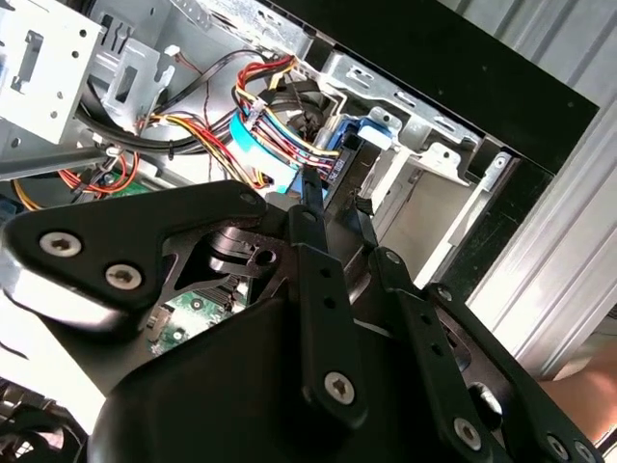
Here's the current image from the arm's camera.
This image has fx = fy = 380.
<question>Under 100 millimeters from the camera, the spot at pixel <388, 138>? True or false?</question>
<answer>false</answer>
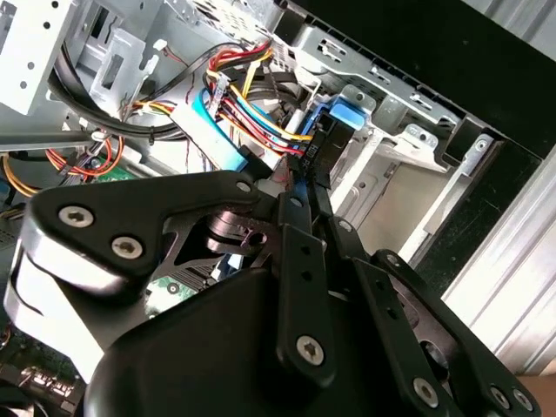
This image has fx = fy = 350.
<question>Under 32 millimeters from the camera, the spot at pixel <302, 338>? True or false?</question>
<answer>false</answer>
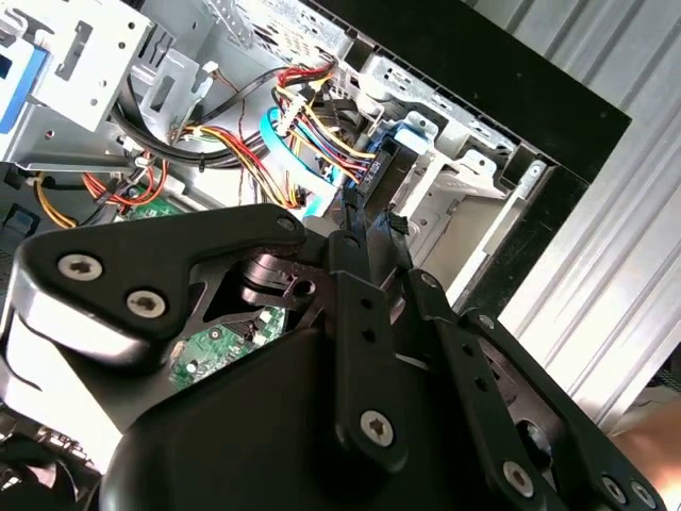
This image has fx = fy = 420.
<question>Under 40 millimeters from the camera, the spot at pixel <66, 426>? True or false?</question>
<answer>false</answer>
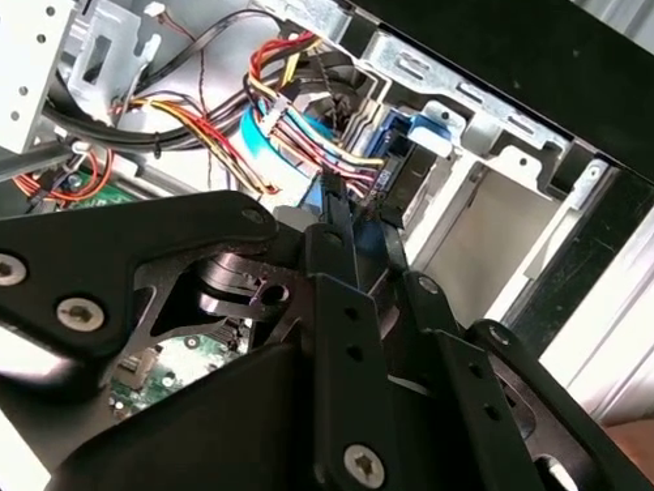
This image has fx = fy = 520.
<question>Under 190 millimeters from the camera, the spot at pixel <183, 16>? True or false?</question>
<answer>false</answer>
